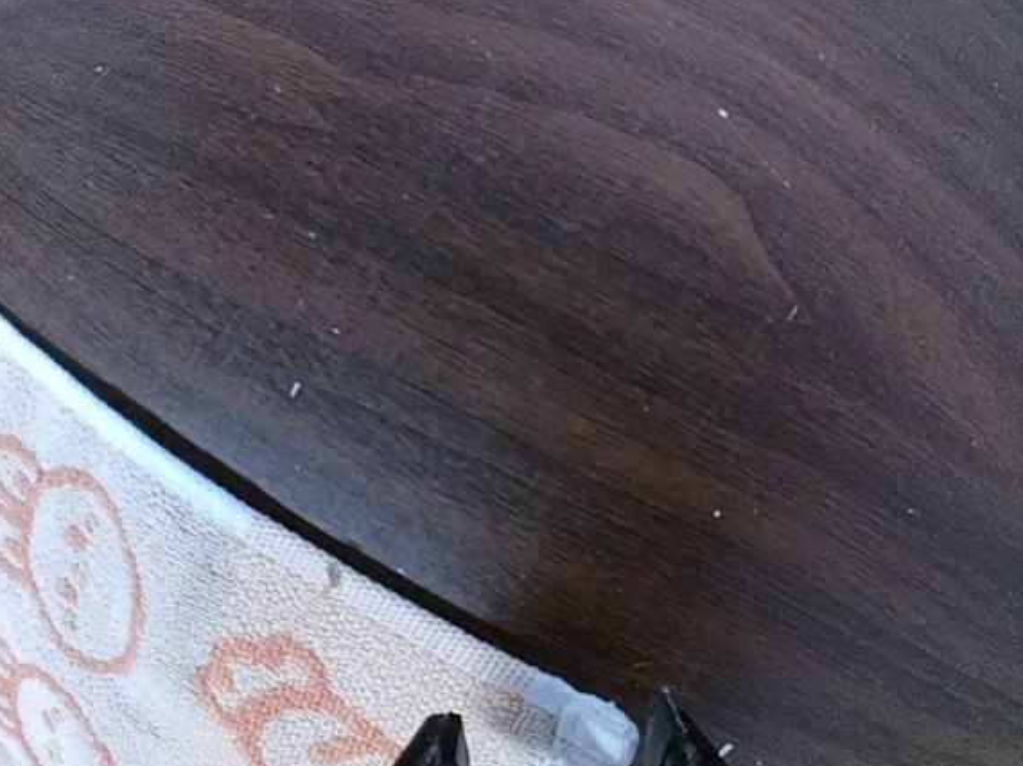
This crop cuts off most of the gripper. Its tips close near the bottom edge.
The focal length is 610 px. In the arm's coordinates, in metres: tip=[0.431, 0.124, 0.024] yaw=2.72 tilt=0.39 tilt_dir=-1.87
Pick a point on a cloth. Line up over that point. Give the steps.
Cloth: at (189, 684)
Spot straight below the gripper: (560, 709)
Gap right in the picture ≈ -0.081 m
Gap up in the picture ≈ -0.002 m
Picture right, in the arm's axes = (cos(yaw), sin(yaw)) = (cos(2.72), sin(2.72)) = (-0.912, 0.409)
Picture up, in the arm's axes = (-sin(yaw), cos(yaw)) = (-0.409, -0.912)
Move = gap right · picture right + gap up · picture up = -0.081 · (-0.912, 0.409) + (-0.002) · (-0.409, -0.912) = (0.075, -0.031) m
Target = tip + move = (0.431, 0.124) + (0.075, -0.031) = (0.506, 0.093) m
Length of the move = √(0.075² + (-0.031)²) = 0.081 m
Lined up already (within 0.02 m)? 0.081 ≥ 0.02, so no
